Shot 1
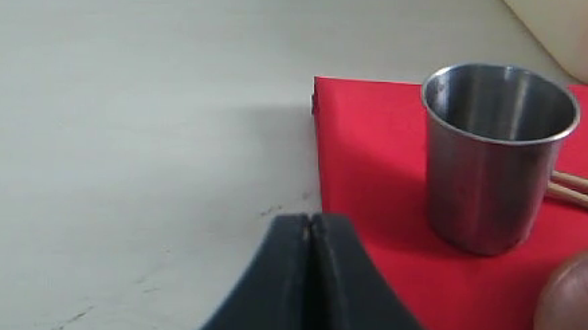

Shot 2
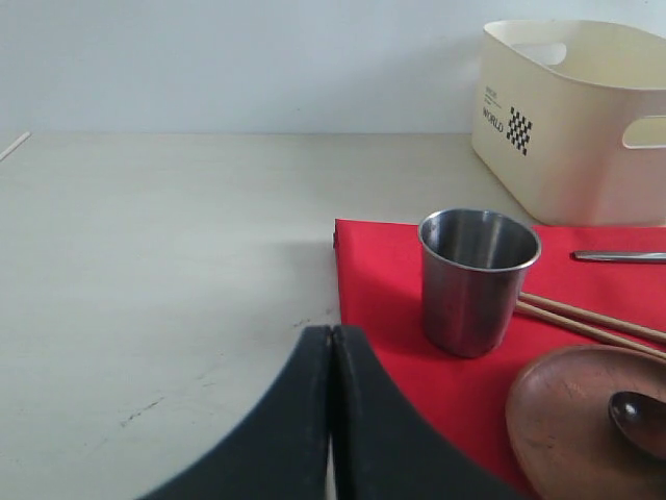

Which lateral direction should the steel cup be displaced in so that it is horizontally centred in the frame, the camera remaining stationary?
left
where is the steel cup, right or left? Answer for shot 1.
right
